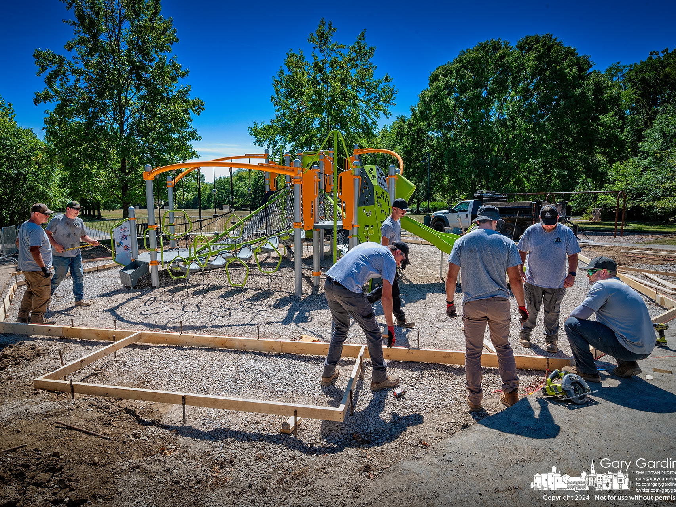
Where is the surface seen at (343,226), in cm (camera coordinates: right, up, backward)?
(12, 60, -850)

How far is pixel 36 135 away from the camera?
21.6m

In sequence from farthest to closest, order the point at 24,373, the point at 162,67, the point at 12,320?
the point at 162,67 > the point at 12,320 > the point at 24,373

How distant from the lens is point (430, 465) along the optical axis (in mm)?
2875

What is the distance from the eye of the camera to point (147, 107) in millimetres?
18006

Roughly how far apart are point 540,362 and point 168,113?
1919 cm

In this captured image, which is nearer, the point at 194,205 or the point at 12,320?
the point at 12,320

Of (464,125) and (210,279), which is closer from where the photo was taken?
(210,279)

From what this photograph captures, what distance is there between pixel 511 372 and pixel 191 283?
26.8 ft

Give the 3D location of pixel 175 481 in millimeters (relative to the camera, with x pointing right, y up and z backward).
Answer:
(-1229, -1723, -2770)

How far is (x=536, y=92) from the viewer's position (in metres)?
25.5

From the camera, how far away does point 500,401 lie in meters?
3.96

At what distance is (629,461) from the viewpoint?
290cm

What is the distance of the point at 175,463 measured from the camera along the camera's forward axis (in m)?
2.97

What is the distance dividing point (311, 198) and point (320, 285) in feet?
7.70

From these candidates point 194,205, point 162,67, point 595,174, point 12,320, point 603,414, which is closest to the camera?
point 603,414

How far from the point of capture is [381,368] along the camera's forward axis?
4.11m

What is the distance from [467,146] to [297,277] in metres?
21.0

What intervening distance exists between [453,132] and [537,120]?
16.9 feet

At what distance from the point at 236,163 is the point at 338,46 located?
56.2ft

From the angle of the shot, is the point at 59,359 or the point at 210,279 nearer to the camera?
the point at 59,359

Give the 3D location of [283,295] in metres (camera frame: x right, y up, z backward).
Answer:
(-1.27, -0.97, -8.63)

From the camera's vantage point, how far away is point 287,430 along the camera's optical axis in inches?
131
